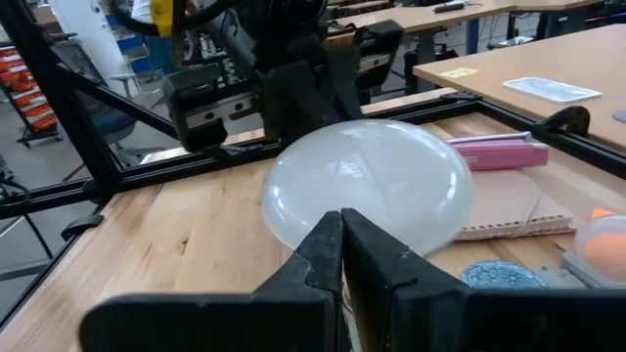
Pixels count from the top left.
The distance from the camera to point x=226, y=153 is 58.1 centimeters.
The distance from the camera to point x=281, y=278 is 6.3 centimeters.
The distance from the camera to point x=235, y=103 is 20.4 centimeters.
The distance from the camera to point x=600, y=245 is 25.1 centimeters.
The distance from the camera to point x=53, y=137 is 340.2 centimeters.
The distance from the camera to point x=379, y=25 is 24.7 centimeters.
